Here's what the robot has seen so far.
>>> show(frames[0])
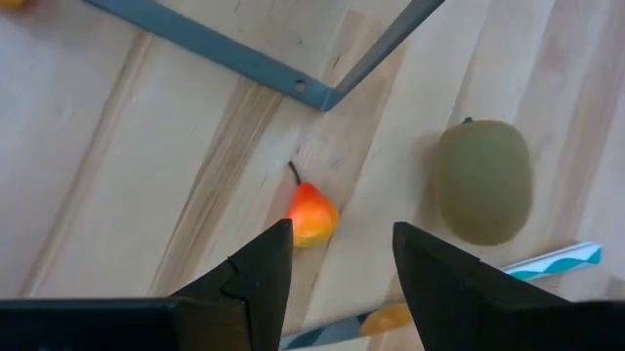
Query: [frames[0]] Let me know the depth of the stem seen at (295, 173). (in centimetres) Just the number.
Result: 18.6
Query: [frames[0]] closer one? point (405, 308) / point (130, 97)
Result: point (130, 97)
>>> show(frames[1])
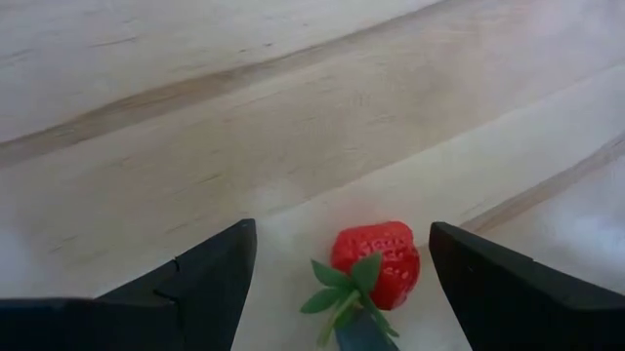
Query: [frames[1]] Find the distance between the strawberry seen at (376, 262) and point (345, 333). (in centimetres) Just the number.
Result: 3.1
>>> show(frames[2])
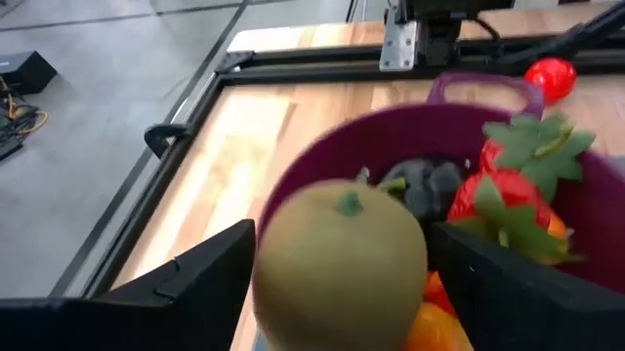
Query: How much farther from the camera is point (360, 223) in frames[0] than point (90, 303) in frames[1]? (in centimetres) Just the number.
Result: 15.6
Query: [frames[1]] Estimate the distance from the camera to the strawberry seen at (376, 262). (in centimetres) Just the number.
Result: 10.1
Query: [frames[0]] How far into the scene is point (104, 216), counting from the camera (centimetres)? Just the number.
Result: 16.5
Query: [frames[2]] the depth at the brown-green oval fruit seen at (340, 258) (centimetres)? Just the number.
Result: 8.4
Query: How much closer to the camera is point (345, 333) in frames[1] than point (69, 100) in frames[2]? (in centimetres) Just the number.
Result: 240.5
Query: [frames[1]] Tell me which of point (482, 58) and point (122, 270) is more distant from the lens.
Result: point (482, 58)
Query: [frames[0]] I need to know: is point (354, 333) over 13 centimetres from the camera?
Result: yes
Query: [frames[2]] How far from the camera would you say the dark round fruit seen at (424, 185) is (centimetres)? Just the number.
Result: 15.1
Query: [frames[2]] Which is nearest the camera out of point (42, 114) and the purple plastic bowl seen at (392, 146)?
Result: purple plastic bowl seen at (392, 146)
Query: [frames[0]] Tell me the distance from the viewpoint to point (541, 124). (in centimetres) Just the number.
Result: 22.4
